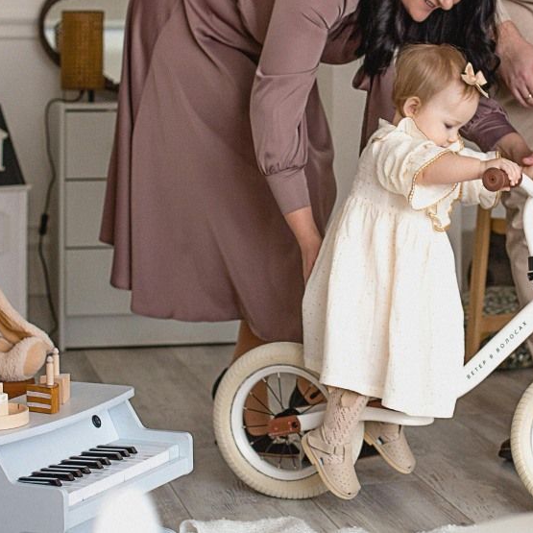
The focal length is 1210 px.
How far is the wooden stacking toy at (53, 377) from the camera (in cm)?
187.9
